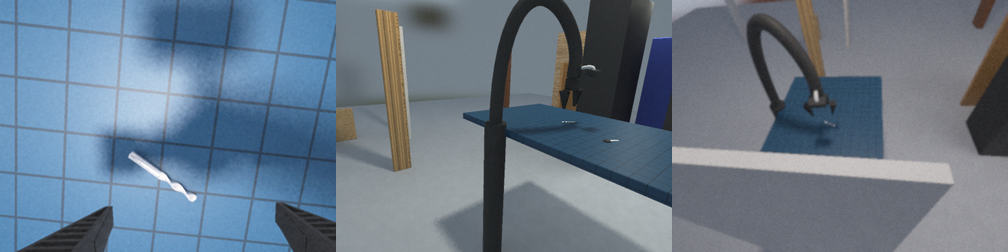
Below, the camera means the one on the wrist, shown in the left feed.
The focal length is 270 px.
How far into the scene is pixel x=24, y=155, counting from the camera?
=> 22.3 centimetres
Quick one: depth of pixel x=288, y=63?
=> 20.5 centimetres
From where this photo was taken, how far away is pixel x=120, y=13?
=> 20.1 centimetres
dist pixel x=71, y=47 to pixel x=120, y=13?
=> 4.4 centimetres
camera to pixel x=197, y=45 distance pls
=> 20.4 centimetres
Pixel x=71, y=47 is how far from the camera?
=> 20.6 centimetres
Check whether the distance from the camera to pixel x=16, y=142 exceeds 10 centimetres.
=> yes
